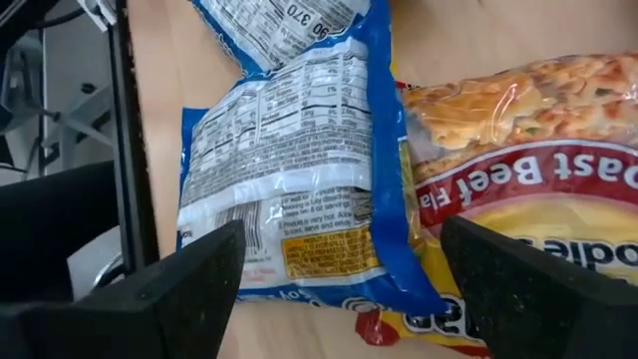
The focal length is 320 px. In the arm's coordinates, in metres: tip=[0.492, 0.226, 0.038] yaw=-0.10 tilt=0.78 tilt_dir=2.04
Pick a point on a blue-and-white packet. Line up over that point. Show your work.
Blue-and-white packet: pixel (298, 189)
Where the gripper would land: (350, 235)
Error right in the picture ≈ -0.015 m
Error up in the picture ≈ 0.016 m
Picture right, in the arm's axes = (cos(yaw), sin(yaw)) = (cos(-0.10), sin(-0.10)) = (0.995, -0.100)
Picture up, in the arm's axes = (-sin(yaw), cos(yaw)) = (0.100, 0.995)
Move = error right * picture right + error up * picture up = -0.015 * (0.995, -0.100) + 0.016 * (0.100, 0.995) = (-0.013, 0.017) m
New position = tip + move = (0.492, 0.226) + (-0.013, 0.017) = (0.479, 0.243) m
Distance to move = sqrt((-0.013)^2 + 0.017^2) = 0.021 m
Already lined up (within 0.02 m)? 0.021 >= 0.02, so no
